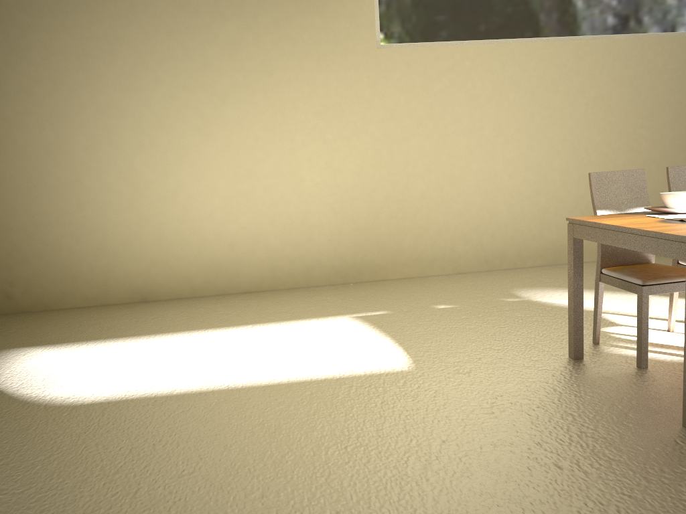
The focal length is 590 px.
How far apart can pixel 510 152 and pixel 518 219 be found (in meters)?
0.67

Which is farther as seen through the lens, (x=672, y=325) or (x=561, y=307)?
(x=561, y=307)

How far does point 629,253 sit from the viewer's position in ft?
11.3

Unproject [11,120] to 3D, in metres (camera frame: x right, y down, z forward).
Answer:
(-2.91, -1.20, 5.22)

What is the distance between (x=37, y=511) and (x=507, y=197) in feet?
16.1

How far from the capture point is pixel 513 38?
5.81 m

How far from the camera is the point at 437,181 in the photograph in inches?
228

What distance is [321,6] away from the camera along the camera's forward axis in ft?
17.8

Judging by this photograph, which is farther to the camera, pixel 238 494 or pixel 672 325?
pixel 672 325

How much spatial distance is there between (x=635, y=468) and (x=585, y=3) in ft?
16.8

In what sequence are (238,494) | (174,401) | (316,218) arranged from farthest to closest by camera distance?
(316,218)
(174,401)
(238,494)

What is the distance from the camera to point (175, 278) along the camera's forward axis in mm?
5599

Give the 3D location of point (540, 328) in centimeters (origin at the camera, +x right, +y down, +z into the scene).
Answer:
(131, 47, 394)

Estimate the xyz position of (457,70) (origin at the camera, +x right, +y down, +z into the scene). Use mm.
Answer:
(1096, -1779, 5666)

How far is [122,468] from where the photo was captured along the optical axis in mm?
2401

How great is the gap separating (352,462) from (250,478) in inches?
15.6

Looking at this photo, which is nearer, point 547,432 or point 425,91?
point 547,432

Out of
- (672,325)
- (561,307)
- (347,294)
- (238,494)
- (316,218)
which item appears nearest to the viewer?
(238,494)

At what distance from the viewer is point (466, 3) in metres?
5.70

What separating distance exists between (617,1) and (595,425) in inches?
196

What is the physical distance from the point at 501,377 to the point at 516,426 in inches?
22.9

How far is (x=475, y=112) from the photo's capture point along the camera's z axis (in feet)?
18.9

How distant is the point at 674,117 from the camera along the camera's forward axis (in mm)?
6022
